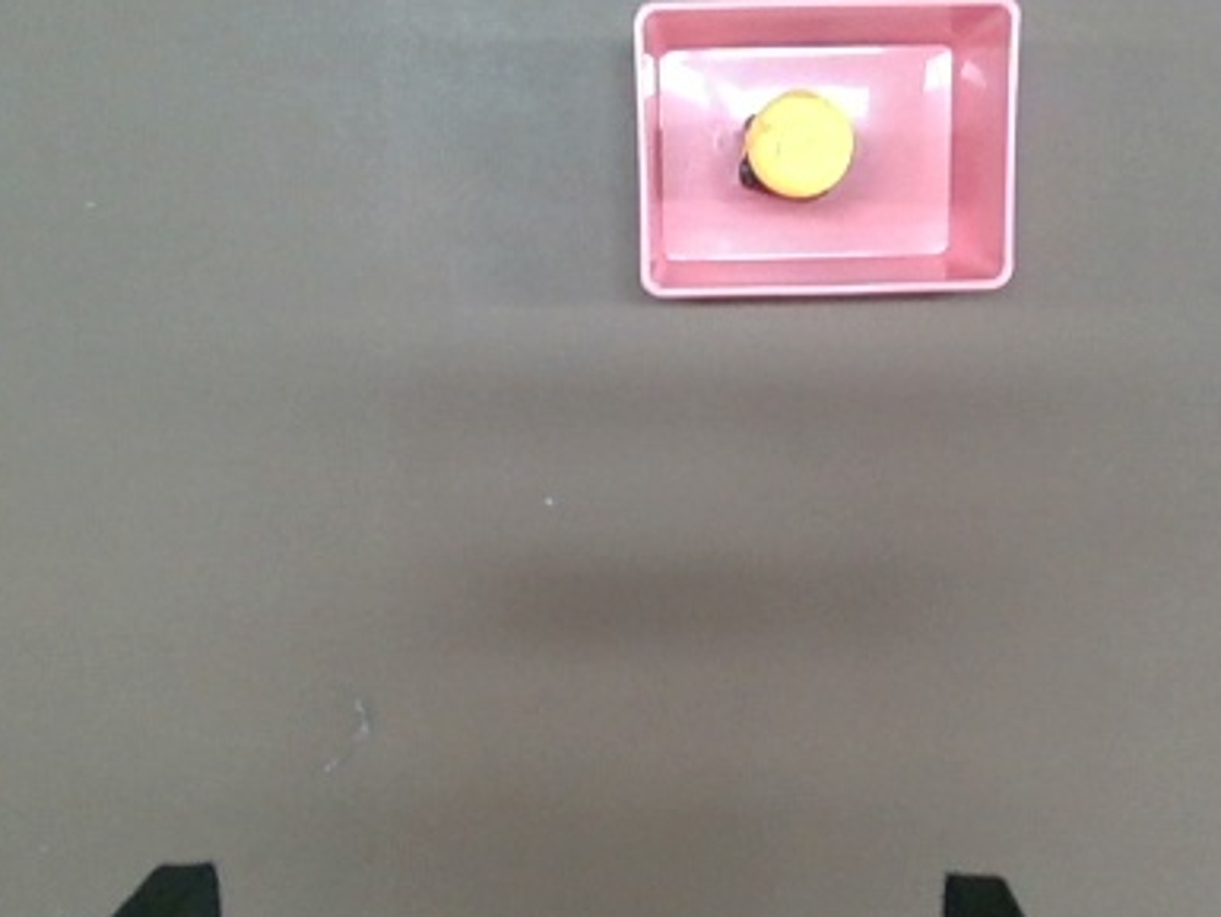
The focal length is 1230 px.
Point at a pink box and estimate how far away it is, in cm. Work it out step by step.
Pixel: (924, 71)
Endpoints: (643, 150), (1014, 143)
Apparent size = √((1014 − 643)² + (150 − 143)²) = 371 px
Actual size ≈ 15.0 cm
Distance from the camera = focal length × actual size / apparent size = 1230 × 15.0 / 371 = 49.7 cm
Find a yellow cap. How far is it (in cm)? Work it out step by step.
Pixel: (797, 138)
Endpoints: (761, 184), (835, 109)
Apparent size = √((835 − 761)² + (184 − 109)²) = 105 px
Actual size ≈ 3.8 cm
Distance from the camera = focal length × actual size / apparent size = 1230 × 3.8 / 105 = 44.5 cm
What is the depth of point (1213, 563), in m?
0.57
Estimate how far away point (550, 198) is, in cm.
53.5
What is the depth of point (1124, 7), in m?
0.52
